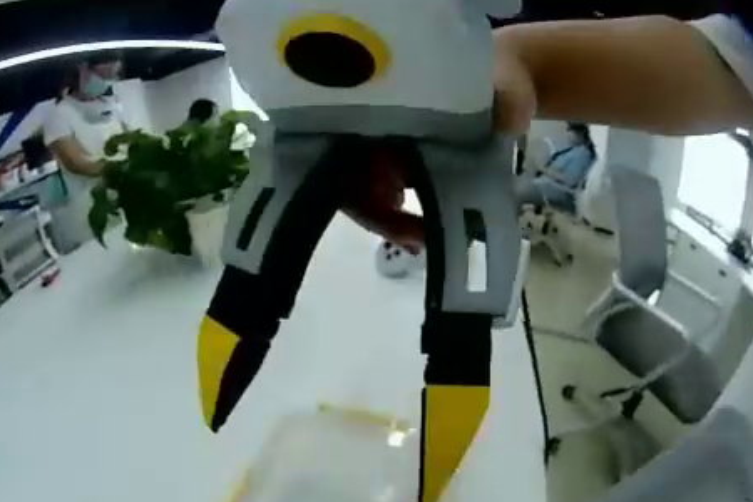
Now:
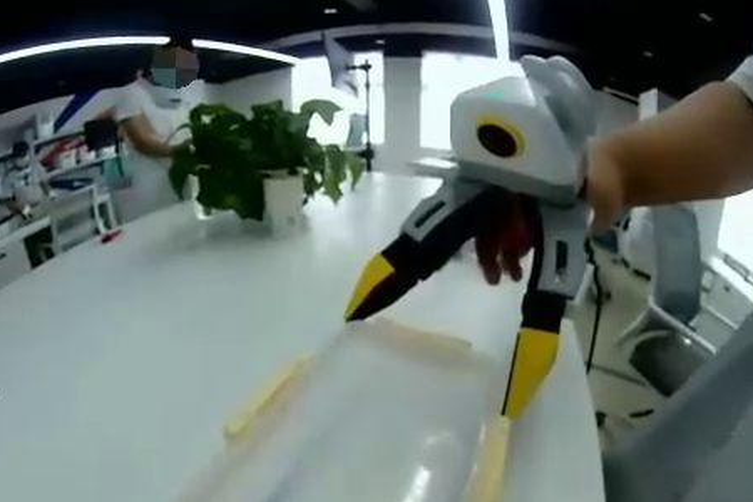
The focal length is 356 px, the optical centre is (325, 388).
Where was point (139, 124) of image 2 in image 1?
[69, 145]
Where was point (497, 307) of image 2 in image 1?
hidden
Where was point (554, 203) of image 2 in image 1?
moved
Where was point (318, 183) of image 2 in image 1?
hidden
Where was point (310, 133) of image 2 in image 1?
[235, 146]
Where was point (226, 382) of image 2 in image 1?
[163, 488]
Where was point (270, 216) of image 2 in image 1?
[197, 249]
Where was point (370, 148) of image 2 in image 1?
hidden
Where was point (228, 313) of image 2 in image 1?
[159, 392]
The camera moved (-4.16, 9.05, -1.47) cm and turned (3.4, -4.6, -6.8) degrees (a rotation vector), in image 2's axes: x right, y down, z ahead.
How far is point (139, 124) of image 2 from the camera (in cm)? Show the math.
In image 1: (69, 145)
Lens distortion: too large to triangulate
Depth: about 93.9 cm
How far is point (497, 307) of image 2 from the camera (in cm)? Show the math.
In image 1: hidden, so can't triangulate
Depth: about 39.6 cm
